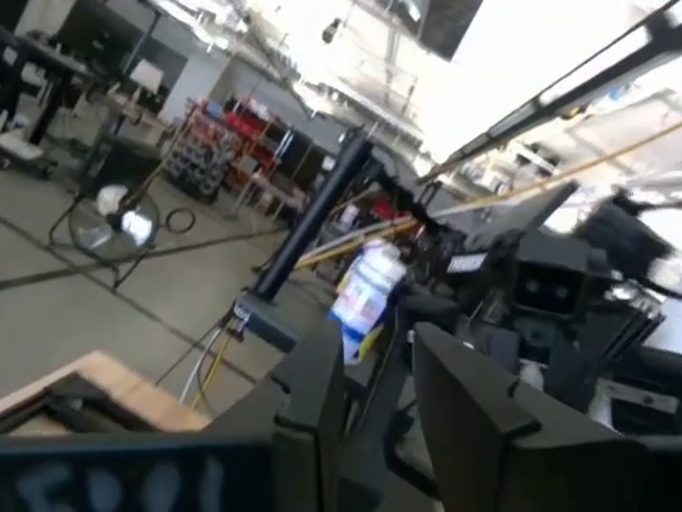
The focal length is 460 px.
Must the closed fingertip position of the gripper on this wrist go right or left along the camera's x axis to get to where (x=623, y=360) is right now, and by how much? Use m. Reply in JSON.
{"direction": "right", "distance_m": 0.170}

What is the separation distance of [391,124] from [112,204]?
2.83 metres

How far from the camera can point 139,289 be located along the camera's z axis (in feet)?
9.87

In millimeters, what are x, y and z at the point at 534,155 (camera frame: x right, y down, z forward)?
(1965, -1015, 4648)

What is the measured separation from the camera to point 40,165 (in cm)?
354.3

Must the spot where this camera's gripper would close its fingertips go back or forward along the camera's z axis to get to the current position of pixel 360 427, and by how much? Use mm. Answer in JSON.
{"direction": "forward", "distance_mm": 461}

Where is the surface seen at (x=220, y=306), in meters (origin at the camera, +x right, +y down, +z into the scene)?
(-0.913, 0.384, 3.500)

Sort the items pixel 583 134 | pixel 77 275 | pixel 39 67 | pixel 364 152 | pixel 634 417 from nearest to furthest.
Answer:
1. pixel 634 417
2. pixel 364 152
3. pixel 77 275
4. pixel 39 67
5. pixel 583 134

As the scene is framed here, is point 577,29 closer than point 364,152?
No

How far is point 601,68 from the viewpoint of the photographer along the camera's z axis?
210.2 cm

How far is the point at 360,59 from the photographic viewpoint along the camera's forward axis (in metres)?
4.49

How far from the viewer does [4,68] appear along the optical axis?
3.48 metres

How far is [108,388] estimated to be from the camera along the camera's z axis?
0.65m

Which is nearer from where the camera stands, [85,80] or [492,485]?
[492,485]

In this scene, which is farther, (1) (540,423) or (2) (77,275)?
(2) (77,275)

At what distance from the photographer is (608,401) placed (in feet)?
0.98

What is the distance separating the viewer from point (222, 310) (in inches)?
135.42

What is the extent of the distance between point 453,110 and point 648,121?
1665 mm

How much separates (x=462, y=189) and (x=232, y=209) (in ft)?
7.89

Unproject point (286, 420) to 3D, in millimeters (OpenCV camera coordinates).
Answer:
(-7, 22, 62)

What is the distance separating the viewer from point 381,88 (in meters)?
4.58

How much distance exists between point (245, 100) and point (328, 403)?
4940 mm

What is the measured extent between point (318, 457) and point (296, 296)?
1024 mm

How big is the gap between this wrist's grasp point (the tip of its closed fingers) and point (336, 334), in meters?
0.02

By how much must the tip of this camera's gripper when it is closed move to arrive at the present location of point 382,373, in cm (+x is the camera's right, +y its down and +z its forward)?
(4.4, 13.3, 49.1)

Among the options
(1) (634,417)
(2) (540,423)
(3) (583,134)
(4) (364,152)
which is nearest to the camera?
(2) (540,423)

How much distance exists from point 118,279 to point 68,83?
1.83 meters
